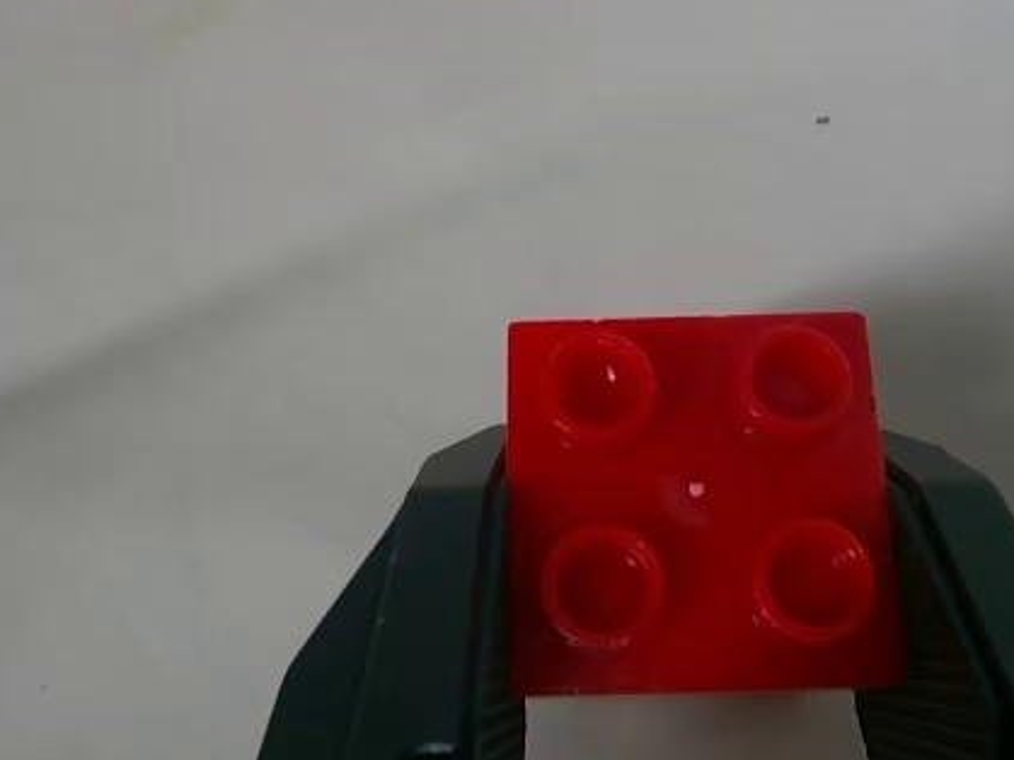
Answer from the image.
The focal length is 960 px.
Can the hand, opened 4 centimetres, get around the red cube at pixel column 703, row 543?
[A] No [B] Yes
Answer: B
